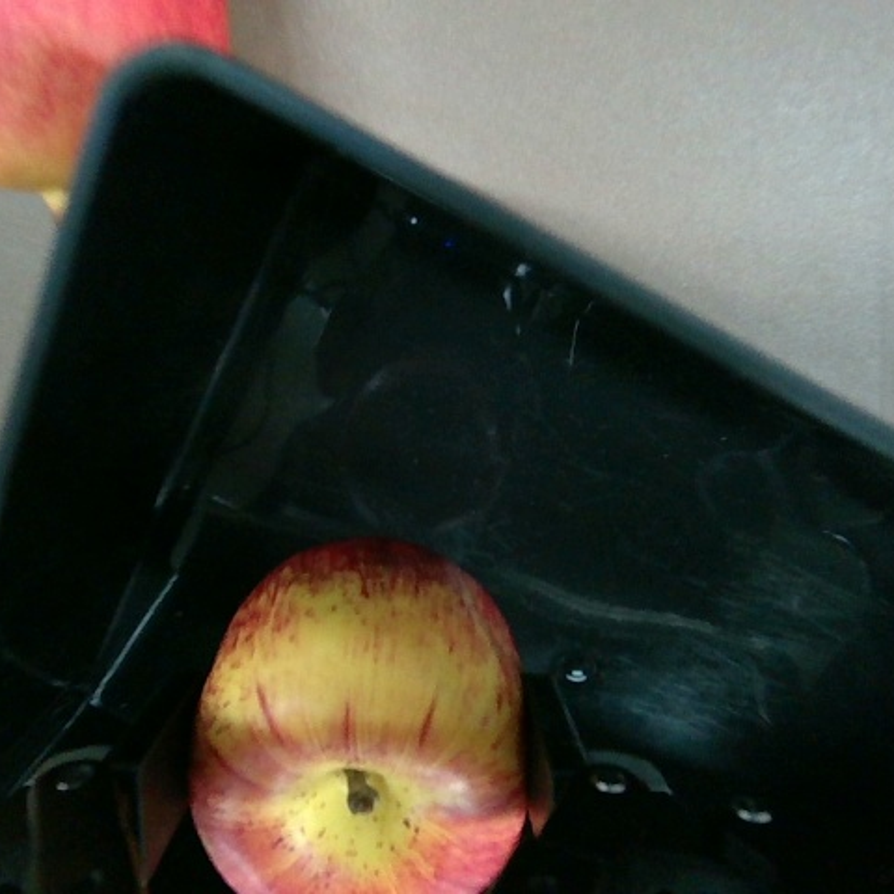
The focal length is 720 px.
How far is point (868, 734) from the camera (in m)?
0.25
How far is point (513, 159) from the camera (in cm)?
19.0
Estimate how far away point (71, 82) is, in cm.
13.2
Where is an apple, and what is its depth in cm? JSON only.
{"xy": [358, 699], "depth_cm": 13.2}
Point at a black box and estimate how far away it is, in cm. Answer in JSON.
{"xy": [643, 503], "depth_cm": 22.3}
